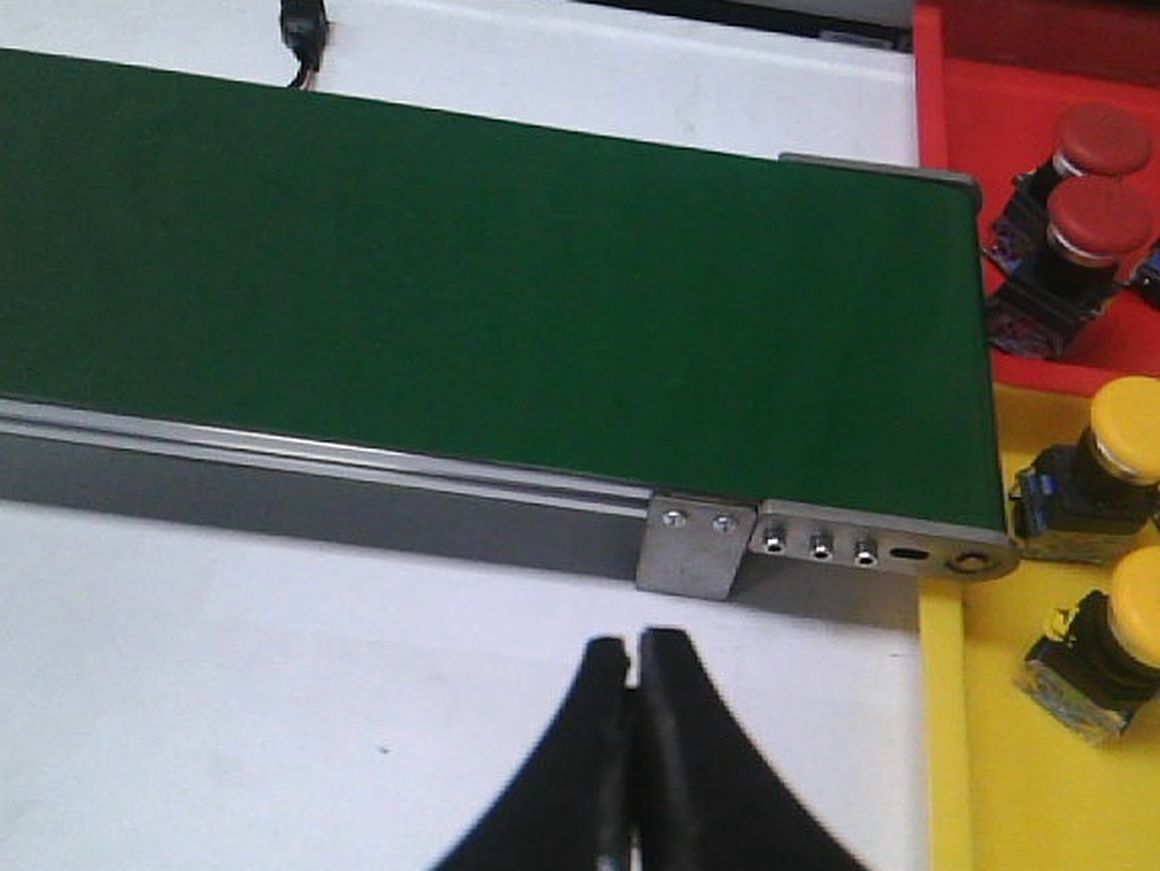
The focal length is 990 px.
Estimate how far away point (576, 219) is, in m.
0.353
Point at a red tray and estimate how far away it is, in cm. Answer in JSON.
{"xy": [1009, 57], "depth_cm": 52.8}
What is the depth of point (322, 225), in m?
0.341
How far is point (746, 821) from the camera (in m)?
0.076
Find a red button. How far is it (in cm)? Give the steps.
Pixel: (1102, 138)
Opposite edges: (1057, 139), (1150, 139)
Size in the image = 1150 - 1057 = 93 px
True size ≈ 3.6 cm
Depth = focal length × true size / size in the image = 990 × 3.6 / 93 = 38.3 cm
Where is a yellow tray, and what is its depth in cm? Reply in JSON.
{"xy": [1148, 837], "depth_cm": 32.2}
